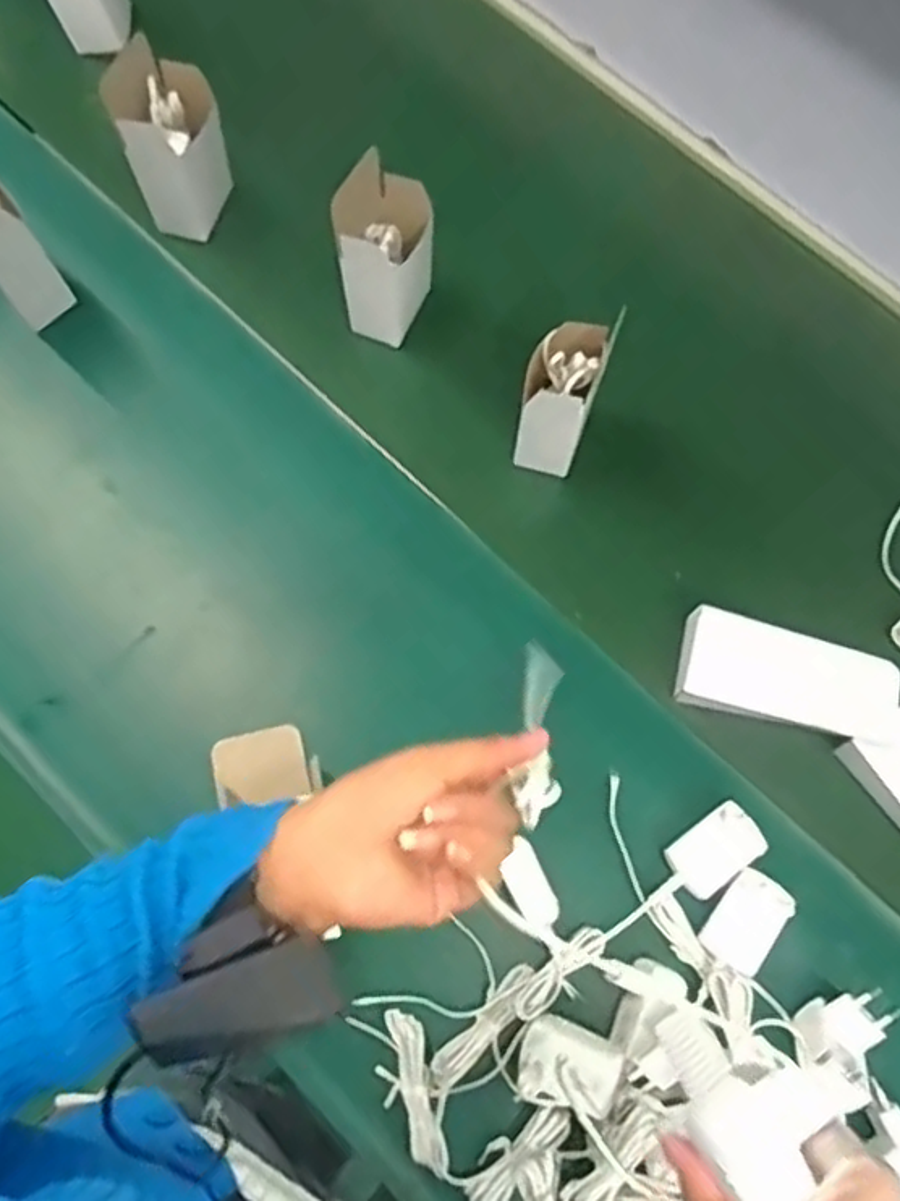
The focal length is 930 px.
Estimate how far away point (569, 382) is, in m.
0.66
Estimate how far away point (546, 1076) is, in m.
0.55
